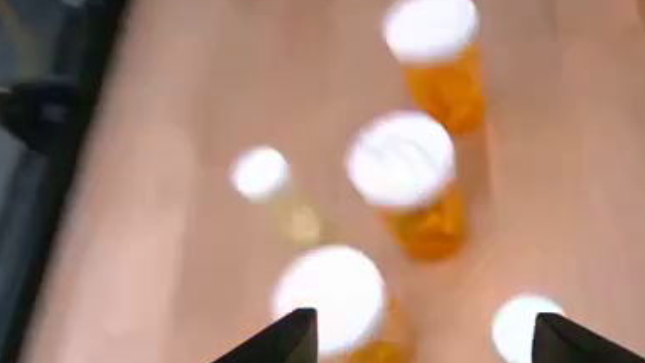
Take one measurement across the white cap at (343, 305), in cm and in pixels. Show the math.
Physical span ≈ 4.4 cm
Endpoints: (292, 262), (376, 333)
Apparent span = √((376 − 292)² + (333 − 262)²) = 110 px
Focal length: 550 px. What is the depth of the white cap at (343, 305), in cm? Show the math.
Depth = focal length × physical span / apparent span = 550 × 4.4 / 110 = 22.0 cm
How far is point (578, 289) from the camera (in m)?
0.248
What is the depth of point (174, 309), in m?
0.310
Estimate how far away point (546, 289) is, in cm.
25.2
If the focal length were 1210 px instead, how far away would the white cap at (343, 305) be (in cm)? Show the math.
Depth = focal length × physical span / apparent span = 1210 × 4.4 / 110 = 48.4 cm
